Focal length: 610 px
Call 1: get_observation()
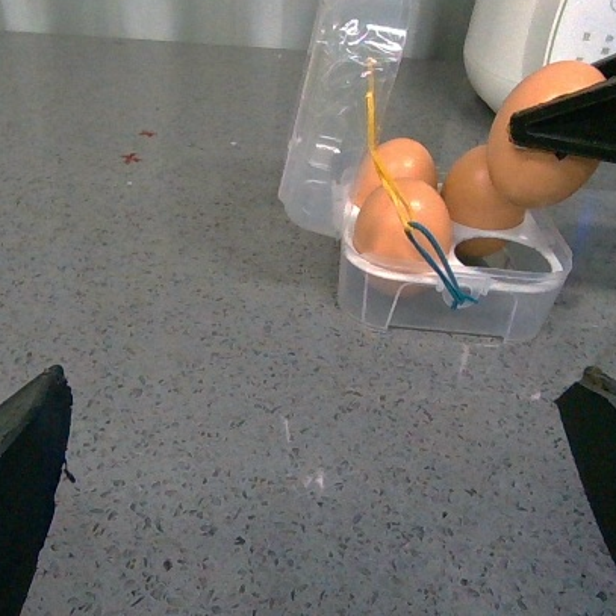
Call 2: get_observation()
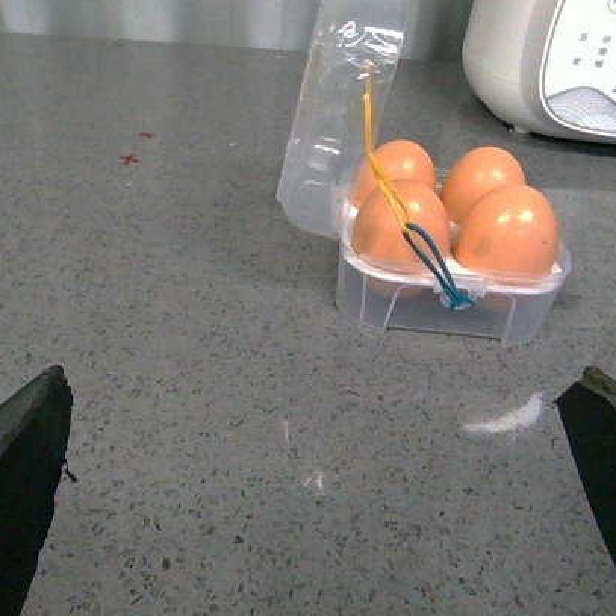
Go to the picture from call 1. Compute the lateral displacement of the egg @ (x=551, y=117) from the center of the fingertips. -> right 9.5 cm
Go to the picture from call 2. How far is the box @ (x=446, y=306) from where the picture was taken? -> ~25.6 cm
